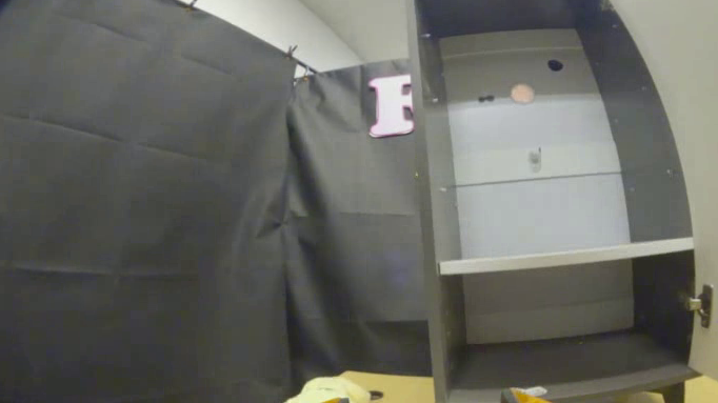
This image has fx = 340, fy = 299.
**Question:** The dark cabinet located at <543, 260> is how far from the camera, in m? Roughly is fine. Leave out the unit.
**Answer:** 0.34

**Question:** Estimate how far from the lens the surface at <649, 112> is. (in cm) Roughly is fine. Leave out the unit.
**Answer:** 38

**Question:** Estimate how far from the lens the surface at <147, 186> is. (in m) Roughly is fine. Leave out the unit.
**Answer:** 0.83

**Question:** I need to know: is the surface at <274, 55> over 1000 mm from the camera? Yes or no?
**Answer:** yes

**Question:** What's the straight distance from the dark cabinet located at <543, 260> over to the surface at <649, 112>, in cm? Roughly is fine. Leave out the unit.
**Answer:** 37

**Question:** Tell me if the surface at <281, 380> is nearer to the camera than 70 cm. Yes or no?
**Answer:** no

